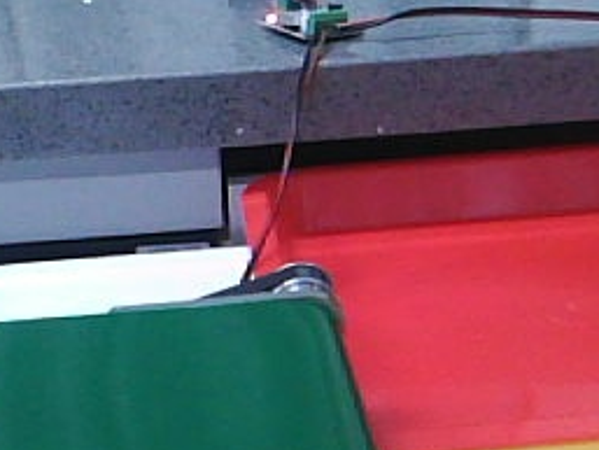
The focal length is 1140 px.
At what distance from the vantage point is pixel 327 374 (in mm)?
347

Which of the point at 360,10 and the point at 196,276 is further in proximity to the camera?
the point at 360,10

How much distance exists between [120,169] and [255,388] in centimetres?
26.2

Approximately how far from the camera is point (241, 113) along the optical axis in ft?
1.835

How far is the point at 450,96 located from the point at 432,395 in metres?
0.169

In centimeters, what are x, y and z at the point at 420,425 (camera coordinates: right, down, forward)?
(4.6, 7.7, 44.0)

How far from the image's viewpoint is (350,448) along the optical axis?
0.313 m

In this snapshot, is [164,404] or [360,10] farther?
[360,10]

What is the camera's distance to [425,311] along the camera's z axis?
0.525 meters

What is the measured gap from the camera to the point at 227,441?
31.6 cm

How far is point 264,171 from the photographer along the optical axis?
590 millimetres

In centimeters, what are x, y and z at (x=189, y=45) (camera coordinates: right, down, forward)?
(-5.7, -9.2, 59.7)

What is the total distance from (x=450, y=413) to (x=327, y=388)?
0.395ft

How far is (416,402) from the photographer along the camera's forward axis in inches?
17.97

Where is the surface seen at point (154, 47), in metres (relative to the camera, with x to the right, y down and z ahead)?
(-0.075, -0.091, 0.595)

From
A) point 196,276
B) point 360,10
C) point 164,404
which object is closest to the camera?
point 164,404

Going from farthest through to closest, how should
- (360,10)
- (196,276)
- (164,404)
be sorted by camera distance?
(360,10), (196,276), (164,404)

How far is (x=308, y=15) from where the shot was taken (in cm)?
58.1

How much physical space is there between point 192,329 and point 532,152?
0.280 m

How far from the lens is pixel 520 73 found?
0.566 m

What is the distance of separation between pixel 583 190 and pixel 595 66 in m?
0.068

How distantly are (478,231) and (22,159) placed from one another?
23.4 cm
